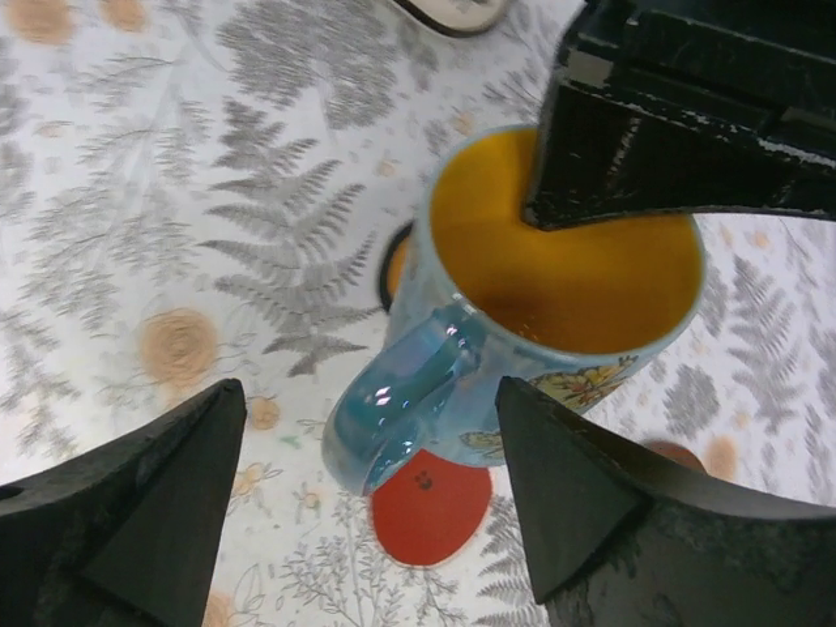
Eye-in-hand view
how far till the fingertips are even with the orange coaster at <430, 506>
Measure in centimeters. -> Roughly 5.3 cm ahead of the tips.
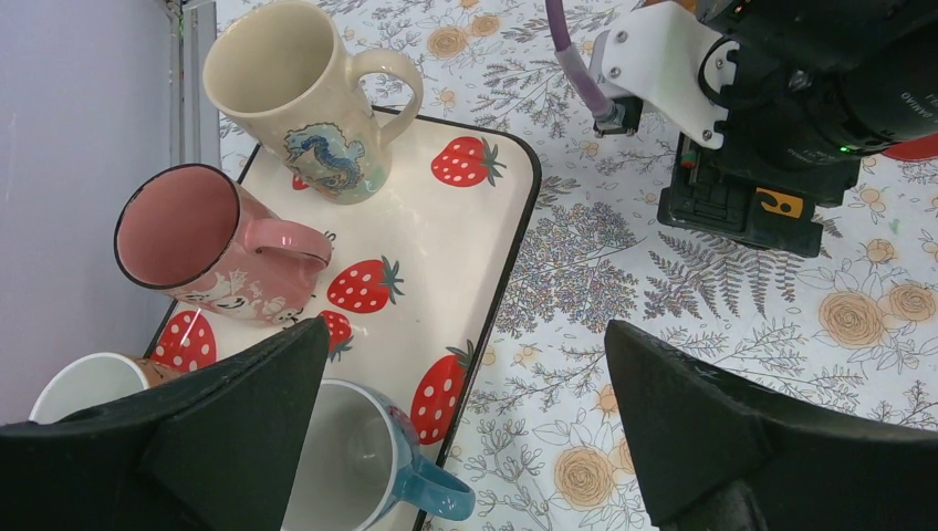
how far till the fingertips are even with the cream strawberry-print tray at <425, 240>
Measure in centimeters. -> Roughly 19.2 cm ahead of the tips.
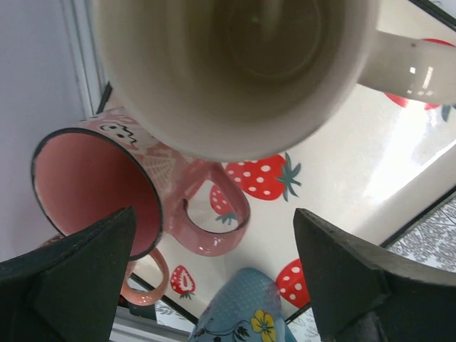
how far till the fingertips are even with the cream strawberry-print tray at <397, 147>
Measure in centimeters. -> Roughly 7.6 cm ahead of the tips.
